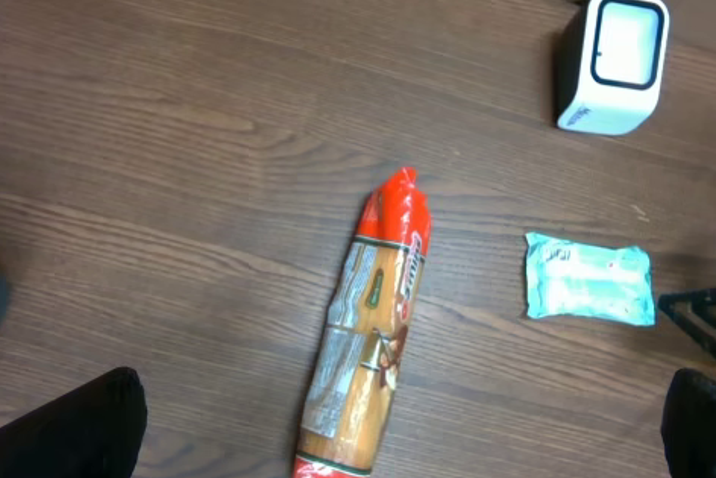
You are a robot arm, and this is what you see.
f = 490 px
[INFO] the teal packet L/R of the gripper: right
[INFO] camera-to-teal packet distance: 477 millimetres
